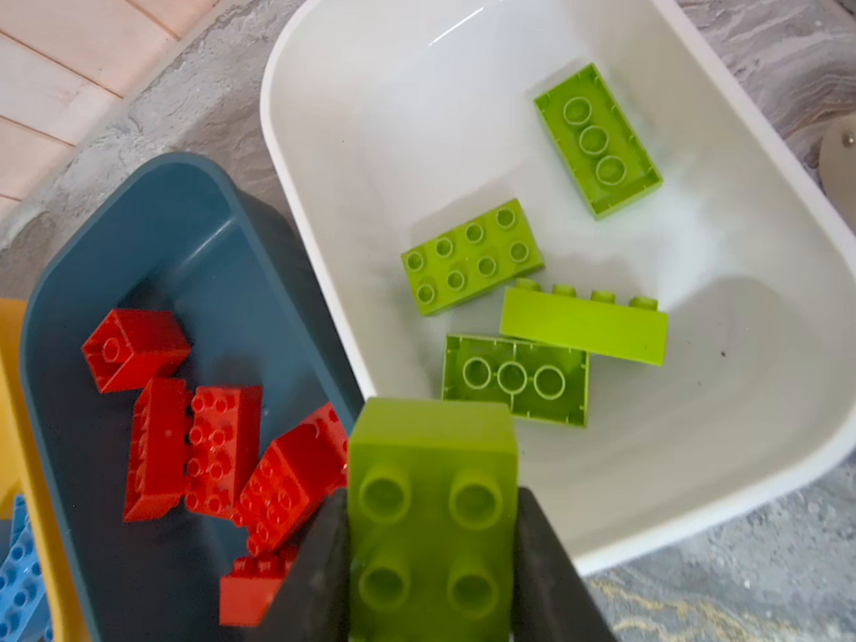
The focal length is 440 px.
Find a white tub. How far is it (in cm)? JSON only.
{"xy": [377, 77], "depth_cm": 25.3}
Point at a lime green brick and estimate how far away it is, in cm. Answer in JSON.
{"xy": [431, 455], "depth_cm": 7.6}
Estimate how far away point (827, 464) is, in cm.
12.5
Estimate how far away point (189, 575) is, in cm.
24.3
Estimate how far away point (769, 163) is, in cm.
13.8
